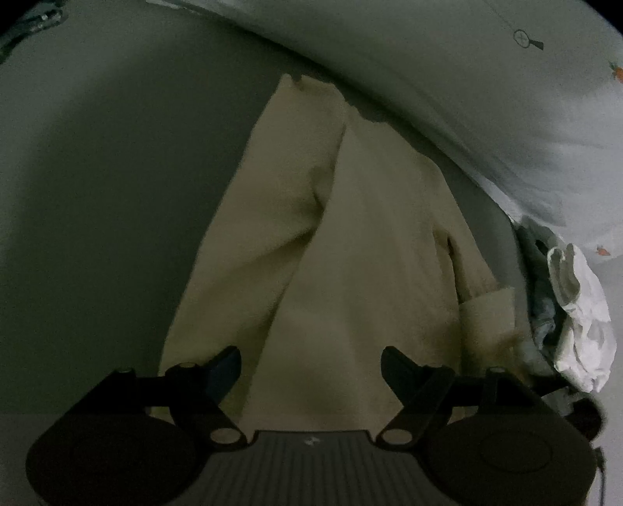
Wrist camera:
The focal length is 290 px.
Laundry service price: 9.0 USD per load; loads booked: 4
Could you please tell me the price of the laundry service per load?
9.0 USD per load
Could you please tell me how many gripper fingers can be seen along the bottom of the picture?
Two gripper fingers
Depth-wise, which is further back, the spot at pixel (396, 108) or the dark bed near (96, 201)? Reply in plain English.
The spot at pixel (396, 108) sits farther back.
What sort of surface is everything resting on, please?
A dark grey-green fabric surface, like a bed
Estimate the distance between the camera and the spot at pixel (490, 158). Reply in plain English.
The spot at pixel (490, 158) sits about 398 millimetres away.
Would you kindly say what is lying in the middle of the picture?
It is a cream or beige piece of clothing with long sleeves.
Find the distance between the spot at pixel (188, 342) and the camera. Reply in plain English.
Roughly 152 millimetres from the viewpoint.
The spot at pixel (279, 355) or the cream garment near (349, 248), which one's closer? Reply in plain English.
The spot at pixel (279, 355).
